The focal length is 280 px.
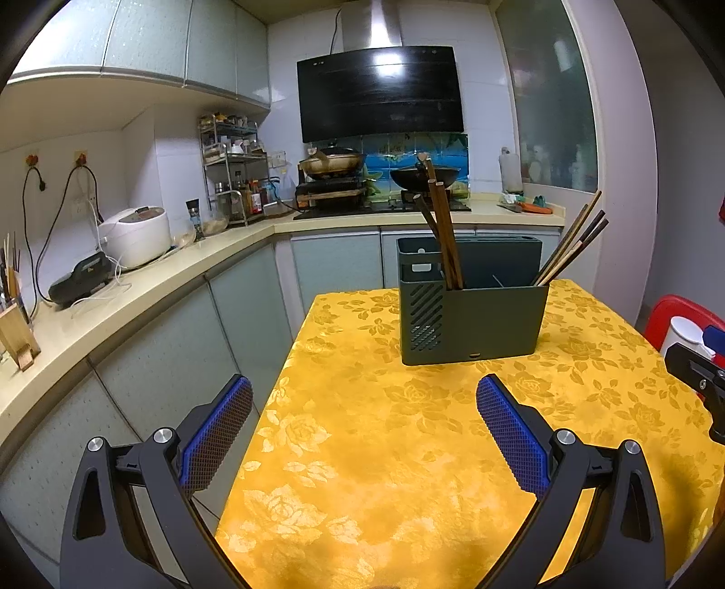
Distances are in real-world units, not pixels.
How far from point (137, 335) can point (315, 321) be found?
398mm

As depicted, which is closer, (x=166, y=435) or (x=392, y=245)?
(x=166, y=435)

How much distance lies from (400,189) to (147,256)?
1266mm

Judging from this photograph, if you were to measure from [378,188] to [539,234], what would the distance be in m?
0.897

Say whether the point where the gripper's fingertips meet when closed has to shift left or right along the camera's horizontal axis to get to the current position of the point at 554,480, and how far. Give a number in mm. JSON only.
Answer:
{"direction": "right", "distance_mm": 45}

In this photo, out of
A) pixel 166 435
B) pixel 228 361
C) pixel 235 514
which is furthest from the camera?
pixel 228 361

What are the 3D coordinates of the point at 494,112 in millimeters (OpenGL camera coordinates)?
(724, 1039, -1152)

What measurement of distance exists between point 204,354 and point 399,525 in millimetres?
684

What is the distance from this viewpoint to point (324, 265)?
3.639 feet

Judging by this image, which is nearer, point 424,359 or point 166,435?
point 166,435

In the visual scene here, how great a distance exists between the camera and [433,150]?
1.318m

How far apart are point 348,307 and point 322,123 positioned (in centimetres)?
115.4

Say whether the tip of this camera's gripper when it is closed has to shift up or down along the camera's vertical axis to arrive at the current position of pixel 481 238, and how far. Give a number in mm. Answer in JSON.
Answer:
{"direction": "up", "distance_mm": 119}

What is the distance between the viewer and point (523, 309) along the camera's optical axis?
32.9cm

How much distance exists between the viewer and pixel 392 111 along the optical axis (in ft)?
3.790

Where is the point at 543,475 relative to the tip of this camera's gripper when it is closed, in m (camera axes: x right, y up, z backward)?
(0.046, -0.009, 0.082)

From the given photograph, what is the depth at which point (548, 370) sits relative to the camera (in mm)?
321

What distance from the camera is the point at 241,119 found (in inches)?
45.81

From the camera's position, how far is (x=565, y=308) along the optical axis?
45.9 centimetres

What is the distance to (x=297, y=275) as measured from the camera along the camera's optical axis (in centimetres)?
115.2

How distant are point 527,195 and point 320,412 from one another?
1430 mm

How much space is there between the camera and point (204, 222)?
1.058 meters

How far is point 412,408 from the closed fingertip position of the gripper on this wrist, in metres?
0.206

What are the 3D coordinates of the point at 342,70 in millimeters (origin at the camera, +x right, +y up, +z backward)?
(-103, 1187, -1075)

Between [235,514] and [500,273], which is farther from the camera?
[500,273]

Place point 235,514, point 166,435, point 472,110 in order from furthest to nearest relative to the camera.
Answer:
point 472,110, point 235,514, point 166,435

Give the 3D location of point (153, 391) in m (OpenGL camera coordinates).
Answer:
(-0.472, -0.205, -0.479)
